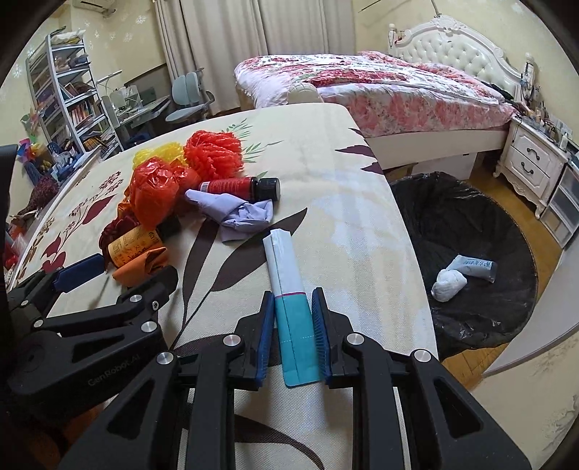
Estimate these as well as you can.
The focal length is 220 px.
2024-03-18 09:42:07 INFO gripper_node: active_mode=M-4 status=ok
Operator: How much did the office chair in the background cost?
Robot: Can't tell from the photo
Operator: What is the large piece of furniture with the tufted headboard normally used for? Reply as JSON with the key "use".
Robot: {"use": "sleeping"}
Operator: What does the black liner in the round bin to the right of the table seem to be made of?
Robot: Thin plastic
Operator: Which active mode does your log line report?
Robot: M-4
Operator: I want to know how far the white wad located at (449, 284) is from the camera. Give it in cm.
Robot: Approximately 25.3 centimeters.
Operator: For this image, is the red bottle located at (239, 186) less than 23 centimeters away from the camera? Yes or no?
Robot: Yes.
Operator: What distance separates the pale packet located at (478, 266) from the camera? Give it in cm.
Robot: Approximately 24.2 centimeters.
Operator: The bed located at (380, 87) is how far from the camera? Give it in cm.
Robot: Approximately 58.3 centimeters.
